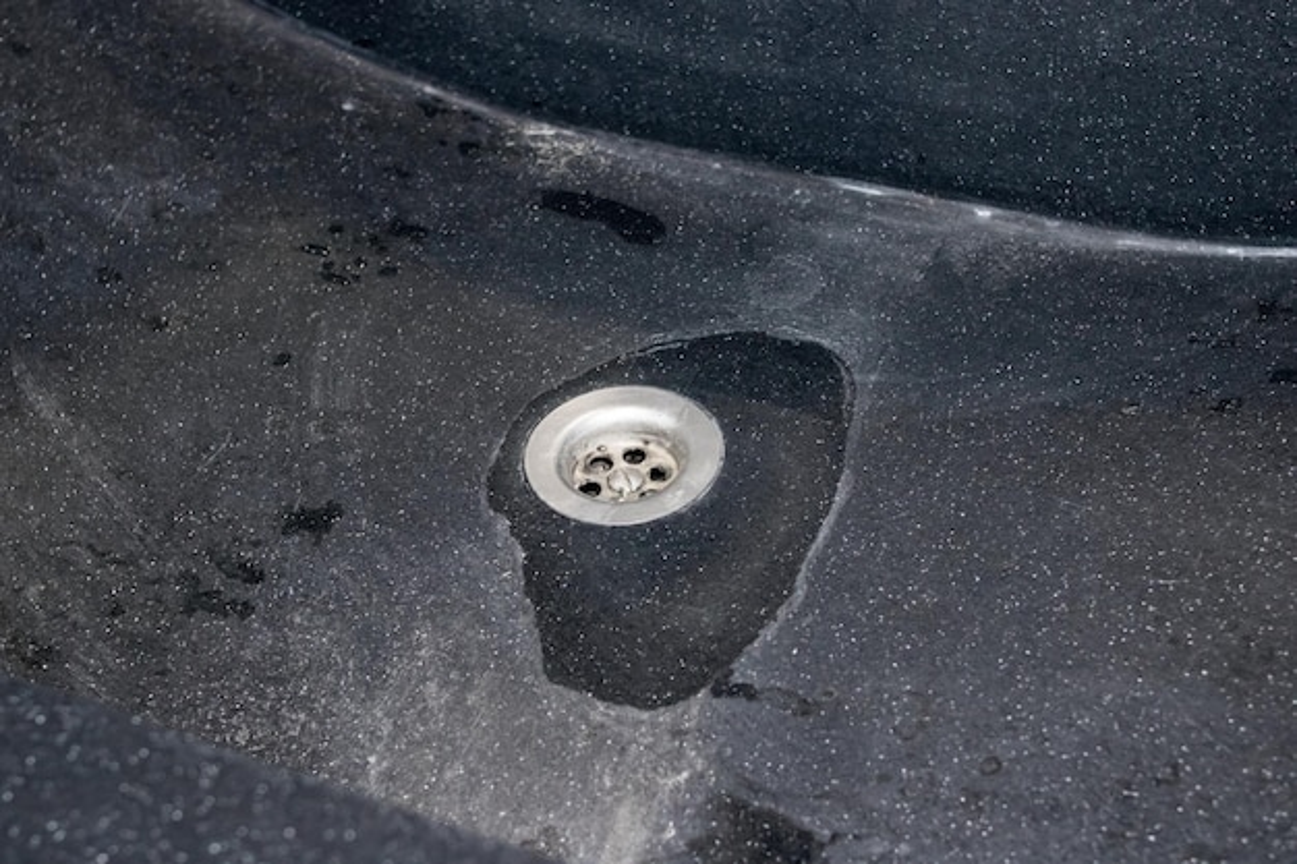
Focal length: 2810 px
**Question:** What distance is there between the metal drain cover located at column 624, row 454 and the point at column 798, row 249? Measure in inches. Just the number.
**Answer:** 4.2

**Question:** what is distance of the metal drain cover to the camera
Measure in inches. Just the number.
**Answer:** 38.4

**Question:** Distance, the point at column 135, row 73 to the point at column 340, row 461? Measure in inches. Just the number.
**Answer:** 6.5

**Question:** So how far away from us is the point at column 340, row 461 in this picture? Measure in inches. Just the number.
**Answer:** 38.0

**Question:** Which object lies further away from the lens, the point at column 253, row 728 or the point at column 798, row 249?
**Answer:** point at column 798, row 249

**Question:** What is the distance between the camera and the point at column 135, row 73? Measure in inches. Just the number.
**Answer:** 39.7

